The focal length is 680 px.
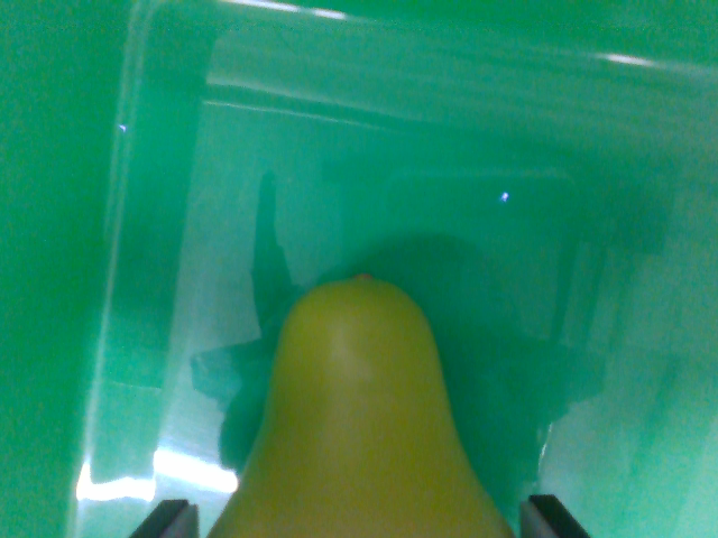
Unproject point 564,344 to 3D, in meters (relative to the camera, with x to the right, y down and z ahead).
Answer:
(0.045, 0.015, 0.154)

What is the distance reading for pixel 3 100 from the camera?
4.73 inches

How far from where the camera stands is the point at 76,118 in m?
0.140

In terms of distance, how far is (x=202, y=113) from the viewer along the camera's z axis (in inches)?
5.95

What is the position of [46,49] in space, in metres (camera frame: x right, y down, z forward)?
(-0.059, -0.042, 0.128)

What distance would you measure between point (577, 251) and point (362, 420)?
0.068 m

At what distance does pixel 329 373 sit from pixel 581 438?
0.070m

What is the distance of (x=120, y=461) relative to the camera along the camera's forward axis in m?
0.162

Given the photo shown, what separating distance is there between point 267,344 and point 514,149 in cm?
7.0

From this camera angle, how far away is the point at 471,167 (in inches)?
5.90

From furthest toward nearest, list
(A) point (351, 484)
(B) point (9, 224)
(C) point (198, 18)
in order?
(C) point (198, 18) → (B) point (9, 224) → (A) point (351, 484)

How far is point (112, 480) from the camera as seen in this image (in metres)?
0.163

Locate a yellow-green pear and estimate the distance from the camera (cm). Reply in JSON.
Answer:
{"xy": [359, 426], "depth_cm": 11.2}

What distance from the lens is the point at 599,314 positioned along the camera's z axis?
0.501 feet

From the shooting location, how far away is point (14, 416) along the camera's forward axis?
140 millimetres

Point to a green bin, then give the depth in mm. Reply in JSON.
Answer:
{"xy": [168, 224], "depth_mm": 155}

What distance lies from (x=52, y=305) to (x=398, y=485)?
0.276ft

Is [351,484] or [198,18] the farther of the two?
[198,18]

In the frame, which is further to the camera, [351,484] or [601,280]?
[601,280]
